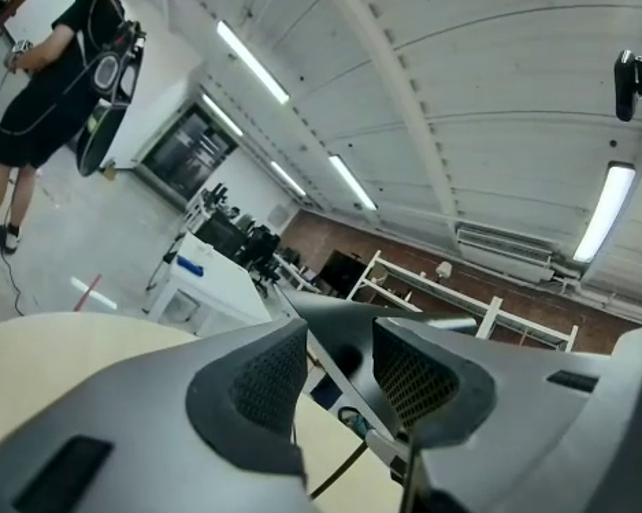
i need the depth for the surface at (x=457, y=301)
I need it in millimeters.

2565mm

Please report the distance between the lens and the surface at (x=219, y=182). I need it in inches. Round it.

173in

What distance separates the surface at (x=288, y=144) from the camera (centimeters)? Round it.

391cm

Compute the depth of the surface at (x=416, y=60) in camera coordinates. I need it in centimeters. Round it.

108cm

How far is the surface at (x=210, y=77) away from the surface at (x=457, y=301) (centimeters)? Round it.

611cm

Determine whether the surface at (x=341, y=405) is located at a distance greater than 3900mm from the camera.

no

